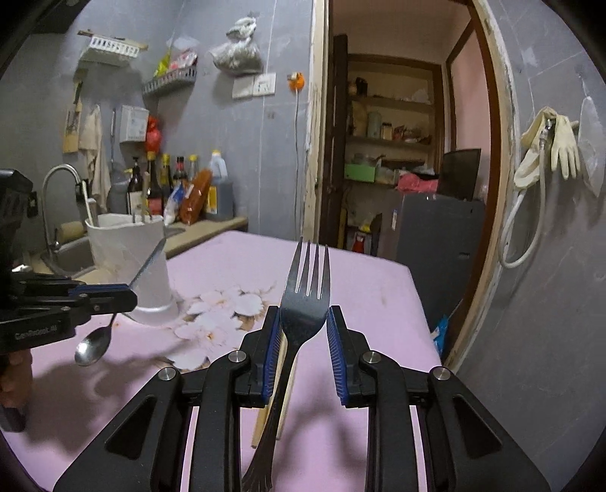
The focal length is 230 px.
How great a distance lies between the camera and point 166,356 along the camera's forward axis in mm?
195

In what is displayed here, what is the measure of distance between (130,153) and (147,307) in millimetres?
888

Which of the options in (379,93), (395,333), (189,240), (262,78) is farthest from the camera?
(379,93)

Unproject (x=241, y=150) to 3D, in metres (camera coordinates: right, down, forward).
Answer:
(-0.214, -0.370, 0.764)

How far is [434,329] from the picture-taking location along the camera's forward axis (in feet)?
3.48

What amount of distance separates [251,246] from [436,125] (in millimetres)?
1856

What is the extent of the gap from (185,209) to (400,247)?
94.7 centimetres

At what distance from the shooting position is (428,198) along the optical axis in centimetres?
96.2

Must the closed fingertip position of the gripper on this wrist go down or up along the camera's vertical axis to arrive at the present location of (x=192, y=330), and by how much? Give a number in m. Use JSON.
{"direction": "down", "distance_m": 0.054}

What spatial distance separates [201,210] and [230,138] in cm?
28.5

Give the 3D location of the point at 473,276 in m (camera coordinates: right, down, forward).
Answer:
(0.707, 0.099, 0.759)

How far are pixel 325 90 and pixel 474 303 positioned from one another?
0.97 m

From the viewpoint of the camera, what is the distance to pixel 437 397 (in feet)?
0.18

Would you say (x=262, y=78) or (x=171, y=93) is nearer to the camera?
(x=262, y=78)

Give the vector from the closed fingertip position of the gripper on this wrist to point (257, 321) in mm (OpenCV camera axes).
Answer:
(-56, 50, 154)

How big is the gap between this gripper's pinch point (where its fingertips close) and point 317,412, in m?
0.10

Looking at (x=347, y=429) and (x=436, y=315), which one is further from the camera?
(x=436, y=315)

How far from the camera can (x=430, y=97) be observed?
56.61 inches

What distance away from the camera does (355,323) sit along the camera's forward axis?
0.913 feet

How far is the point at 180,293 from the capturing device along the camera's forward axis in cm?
32.2

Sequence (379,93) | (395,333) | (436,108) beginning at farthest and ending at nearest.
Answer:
(379,93) > (436,108) > (395,333)

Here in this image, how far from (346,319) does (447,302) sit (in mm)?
1099

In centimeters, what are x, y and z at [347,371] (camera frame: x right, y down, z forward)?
(1.7, 4.3, 7.4)

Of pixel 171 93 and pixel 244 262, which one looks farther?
pixel 171 93

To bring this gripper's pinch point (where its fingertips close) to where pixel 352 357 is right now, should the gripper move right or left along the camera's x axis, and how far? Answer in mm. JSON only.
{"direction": "right", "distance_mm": 19}

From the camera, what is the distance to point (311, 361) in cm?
21.7

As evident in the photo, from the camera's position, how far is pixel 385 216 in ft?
4.47
